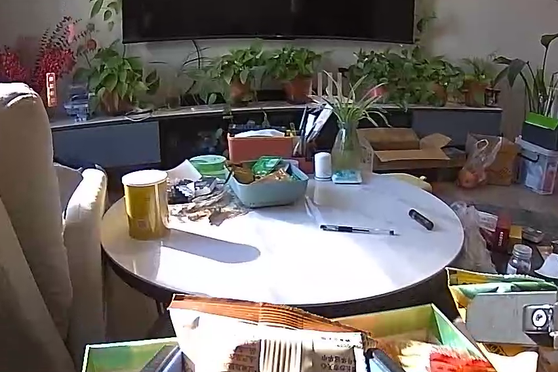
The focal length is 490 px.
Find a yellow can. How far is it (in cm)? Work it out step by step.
Pixel: (145, 205)
Edge pixels: (124, 206), (167, 204)
Apparent size = √((167 − 124)² + (206 − 204)²) = 43 px
Actual size ≈ 8.3 cm
Distance = focal length × actual size / apparent size = 490 × 8.3 / 43 = 94.6 cm
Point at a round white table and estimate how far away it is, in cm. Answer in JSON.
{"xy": [290, 257], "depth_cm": 85.8}
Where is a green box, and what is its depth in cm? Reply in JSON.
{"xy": [113, 359], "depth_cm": 33.8}
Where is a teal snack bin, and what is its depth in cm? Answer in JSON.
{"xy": [270, 185], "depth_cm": 104.9}
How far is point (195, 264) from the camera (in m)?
0.83
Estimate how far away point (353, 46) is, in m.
2.55
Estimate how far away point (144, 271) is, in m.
0.81
